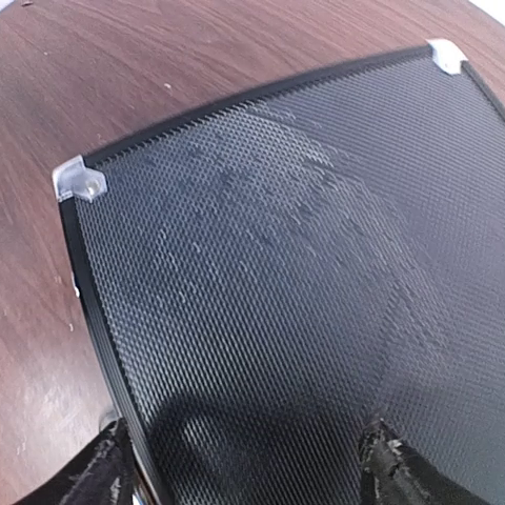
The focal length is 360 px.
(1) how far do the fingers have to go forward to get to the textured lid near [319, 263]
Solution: Approx. 4.1 centimeters.
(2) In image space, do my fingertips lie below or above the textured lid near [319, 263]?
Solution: In the image, the fingertips are below the textured lid near [319, 263].
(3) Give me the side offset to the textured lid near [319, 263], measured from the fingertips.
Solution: Should be 2.4 centimeters to the right.
